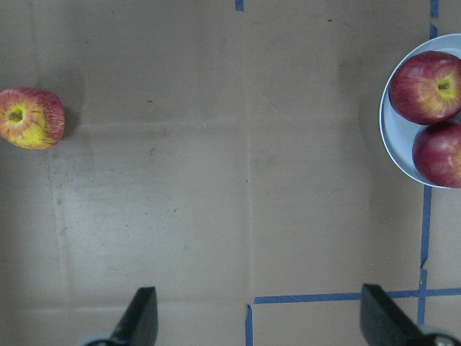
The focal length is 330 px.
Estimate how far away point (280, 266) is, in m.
0.44
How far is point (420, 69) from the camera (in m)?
0.35
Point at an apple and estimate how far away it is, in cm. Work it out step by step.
Location: (31, 117)
Opposite edges: (32, 89), (32, 148)
Apparent size = 148 - 89 = 59 px
Real size ≈ 6.5 cm
Depth = focal length × real size / apparent size = 330 × 6.5 / 59 = 36.4 cm
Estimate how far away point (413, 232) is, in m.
0.44
